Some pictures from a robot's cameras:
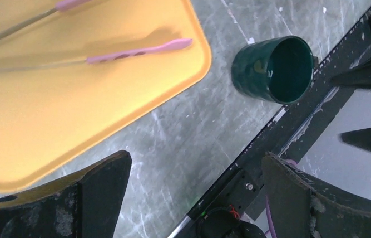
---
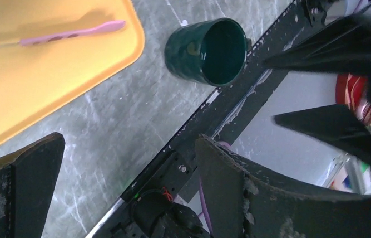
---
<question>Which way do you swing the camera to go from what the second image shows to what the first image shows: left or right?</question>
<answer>left</answer>
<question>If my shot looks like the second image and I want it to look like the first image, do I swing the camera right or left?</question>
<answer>left</answer>
